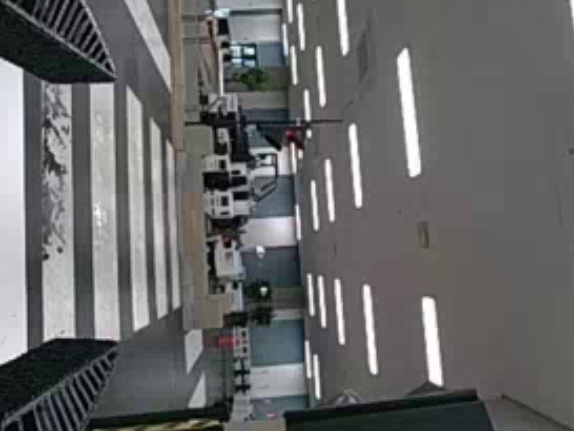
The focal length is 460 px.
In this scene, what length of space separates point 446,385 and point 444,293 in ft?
2.666

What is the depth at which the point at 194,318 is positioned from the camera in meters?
6.596

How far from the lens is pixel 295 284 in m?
13.505

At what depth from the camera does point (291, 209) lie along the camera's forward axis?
44.051ft

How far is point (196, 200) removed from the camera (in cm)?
764.4

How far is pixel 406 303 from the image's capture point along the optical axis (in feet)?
16.283

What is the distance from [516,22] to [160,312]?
427.8 centimetres

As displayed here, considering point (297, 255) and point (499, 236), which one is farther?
point (297, 255)

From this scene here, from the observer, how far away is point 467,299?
3.525 metres

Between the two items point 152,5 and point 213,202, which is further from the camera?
point 213,202

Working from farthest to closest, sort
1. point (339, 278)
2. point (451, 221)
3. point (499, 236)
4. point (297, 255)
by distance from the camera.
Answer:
point (297, 255)
point (339, 278)
point (451, 221)
point (499, 236)

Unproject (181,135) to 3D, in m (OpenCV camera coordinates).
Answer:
(-1.538, -1.169, 6.657)

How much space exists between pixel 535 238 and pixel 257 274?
36.978 feet

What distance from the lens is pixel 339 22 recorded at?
756.0cm

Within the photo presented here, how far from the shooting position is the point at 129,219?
403.6 cm

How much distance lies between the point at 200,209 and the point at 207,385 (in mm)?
3650

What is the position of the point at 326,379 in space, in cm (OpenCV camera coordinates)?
(92.7, 381.9, 1067.2)

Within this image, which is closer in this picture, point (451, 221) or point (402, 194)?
point (451, 221)

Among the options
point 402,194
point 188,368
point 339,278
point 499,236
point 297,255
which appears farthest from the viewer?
point 297,255

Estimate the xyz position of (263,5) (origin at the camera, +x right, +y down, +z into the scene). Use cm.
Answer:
(-63.0, -572.6, 1230.0)

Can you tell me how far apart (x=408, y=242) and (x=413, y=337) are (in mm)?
994

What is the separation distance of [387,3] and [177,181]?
3.739 meters

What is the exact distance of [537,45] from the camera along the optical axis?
8.179ft
